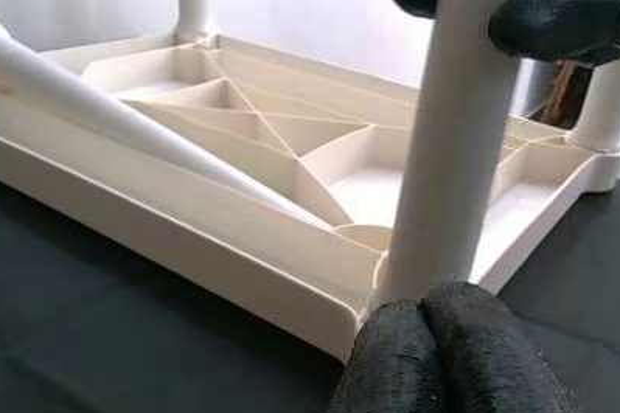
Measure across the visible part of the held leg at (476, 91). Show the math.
True span ≈ 3.1 cm
Opposite edges: (423, 80), (509, 99)
Apparent span = √((509 - 423)² + (99 - 80)²) = 88 px
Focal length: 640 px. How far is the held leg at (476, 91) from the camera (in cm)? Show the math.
Distance = focal length × true span / apparent span = 640 × 3.1 / 88 = 22.5 cm
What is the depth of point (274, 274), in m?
0.295
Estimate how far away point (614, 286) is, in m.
0.439
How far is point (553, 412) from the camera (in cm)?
6.3
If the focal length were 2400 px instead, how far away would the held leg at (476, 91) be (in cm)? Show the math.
Distance = focal length × true span / apparent span = 2400 × 3.1 / 88 = 84.5 cm
